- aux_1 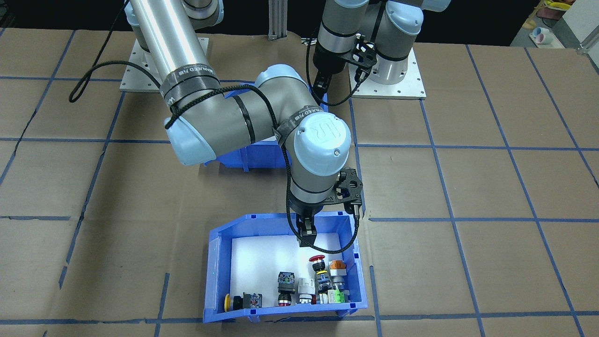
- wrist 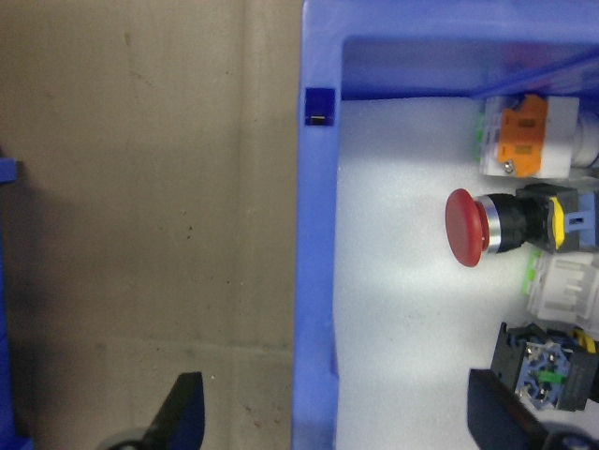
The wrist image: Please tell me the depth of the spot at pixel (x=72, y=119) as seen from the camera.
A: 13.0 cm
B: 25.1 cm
B
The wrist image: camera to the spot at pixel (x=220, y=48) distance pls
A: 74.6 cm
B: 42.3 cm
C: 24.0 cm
C
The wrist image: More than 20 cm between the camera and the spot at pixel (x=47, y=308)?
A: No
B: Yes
B
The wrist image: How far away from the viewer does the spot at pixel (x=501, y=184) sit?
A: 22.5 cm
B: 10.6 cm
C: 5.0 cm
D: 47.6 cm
A
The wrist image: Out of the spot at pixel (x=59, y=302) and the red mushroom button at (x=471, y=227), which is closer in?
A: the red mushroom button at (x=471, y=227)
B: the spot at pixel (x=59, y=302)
A
